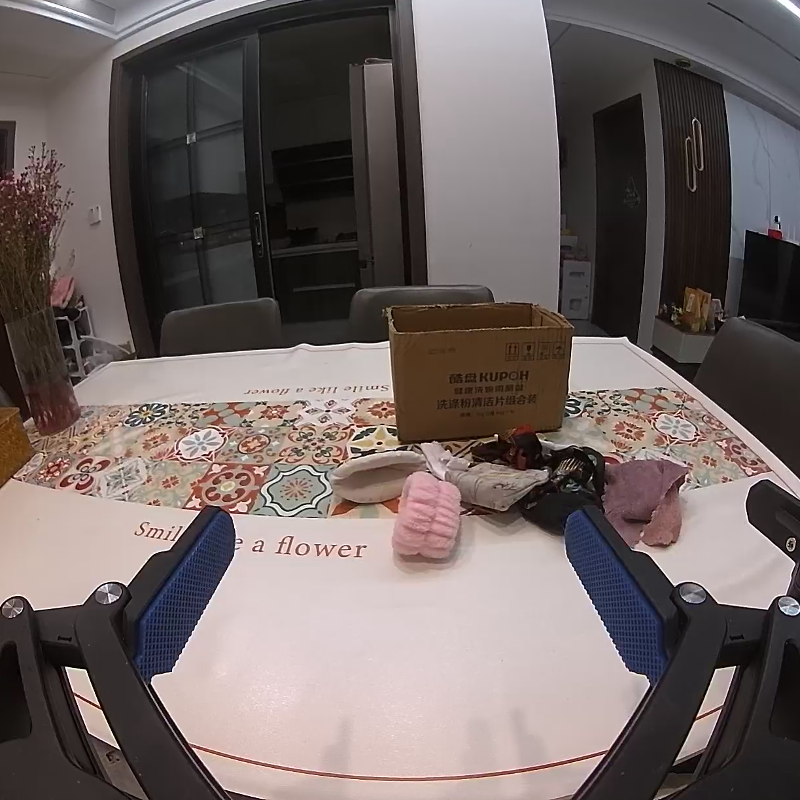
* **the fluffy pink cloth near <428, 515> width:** 5.6 centimeters
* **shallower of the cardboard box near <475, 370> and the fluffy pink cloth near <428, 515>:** the fluffy pink cloth
